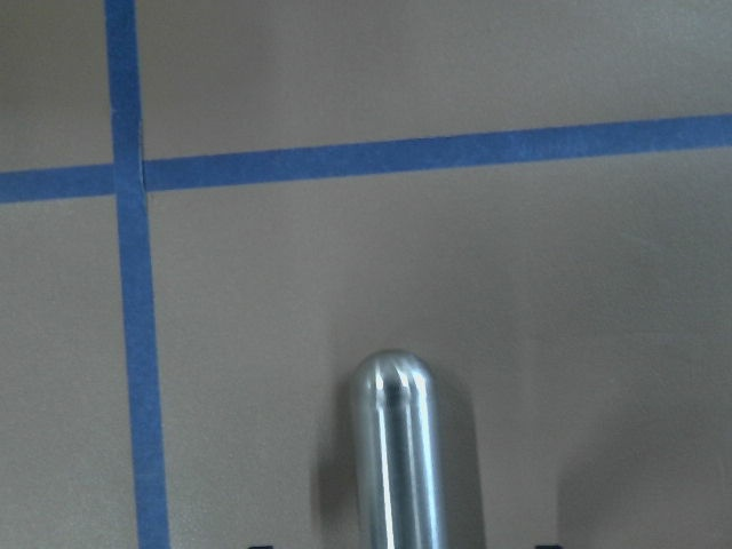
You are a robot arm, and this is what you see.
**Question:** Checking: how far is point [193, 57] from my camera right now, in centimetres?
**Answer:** 16.6 centimetres

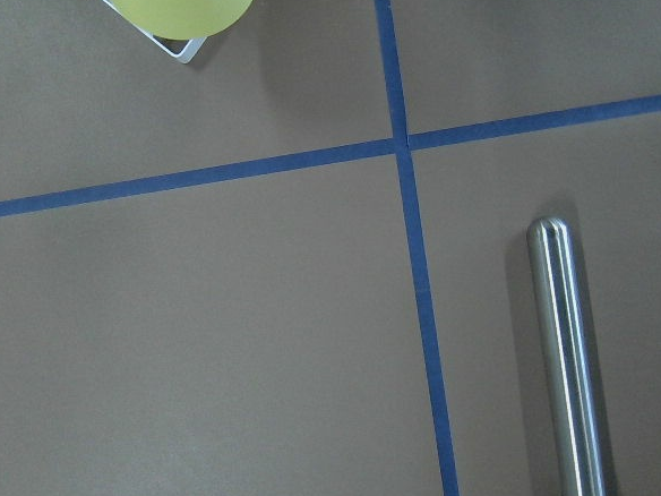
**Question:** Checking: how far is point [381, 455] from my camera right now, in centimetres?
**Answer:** 34.3 centimetres

